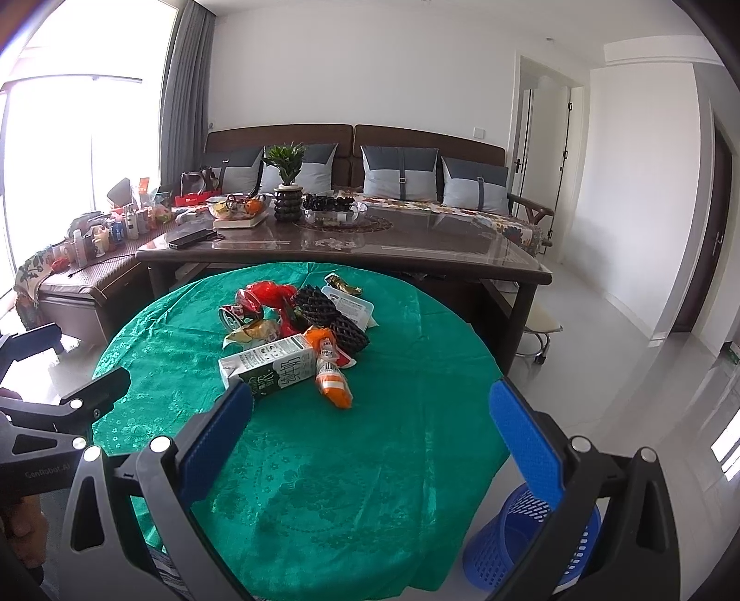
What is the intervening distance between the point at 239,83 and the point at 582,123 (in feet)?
10.649

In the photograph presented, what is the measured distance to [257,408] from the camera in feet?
0.997

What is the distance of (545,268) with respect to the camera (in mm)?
774

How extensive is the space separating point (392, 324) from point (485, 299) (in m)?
0.713

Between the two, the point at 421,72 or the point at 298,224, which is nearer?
the point at 298,224

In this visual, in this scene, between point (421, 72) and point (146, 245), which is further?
point (421, 72)

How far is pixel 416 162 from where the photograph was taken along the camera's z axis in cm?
195.5

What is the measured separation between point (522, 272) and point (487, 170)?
5.353 ft

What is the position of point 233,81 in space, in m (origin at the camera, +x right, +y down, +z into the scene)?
(-1.175, -1.911, 1.721)

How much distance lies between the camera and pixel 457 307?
1139 mm

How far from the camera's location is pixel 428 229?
102.3 cm

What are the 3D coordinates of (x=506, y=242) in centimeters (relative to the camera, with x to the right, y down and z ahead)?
(52.6, -22.6, 100.2)

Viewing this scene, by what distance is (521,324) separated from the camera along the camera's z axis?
0.840 meters

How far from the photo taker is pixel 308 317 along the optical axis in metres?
0.397

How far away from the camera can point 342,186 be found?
2112mm

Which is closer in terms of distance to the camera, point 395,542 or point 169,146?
point 395,542

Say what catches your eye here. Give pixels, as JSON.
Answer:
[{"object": "blue mesh waste basket", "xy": [523, 541]}]

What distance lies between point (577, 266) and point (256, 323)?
9.684 feet
